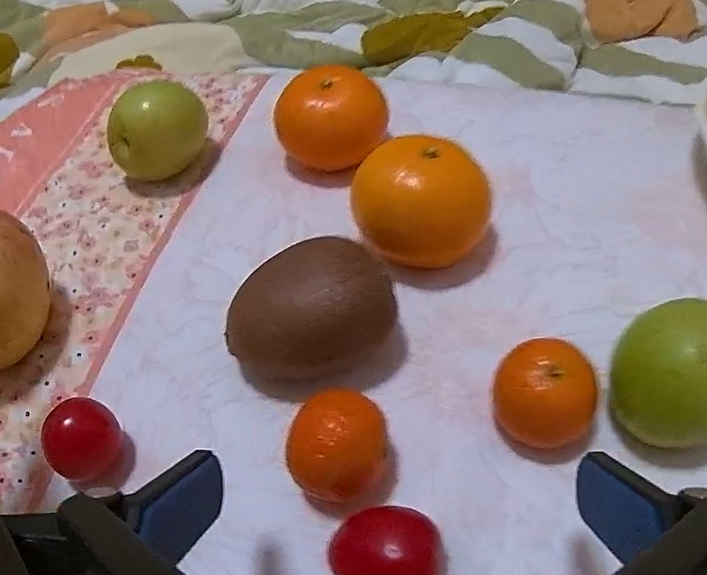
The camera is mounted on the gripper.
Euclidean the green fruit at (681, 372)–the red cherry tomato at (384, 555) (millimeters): 107
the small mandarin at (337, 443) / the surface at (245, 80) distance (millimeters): 279
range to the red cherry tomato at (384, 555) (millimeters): 158
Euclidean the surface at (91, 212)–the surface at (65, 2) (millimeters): 833
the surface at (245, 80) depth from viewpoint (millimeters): 377
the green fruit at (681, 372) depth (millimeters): 170
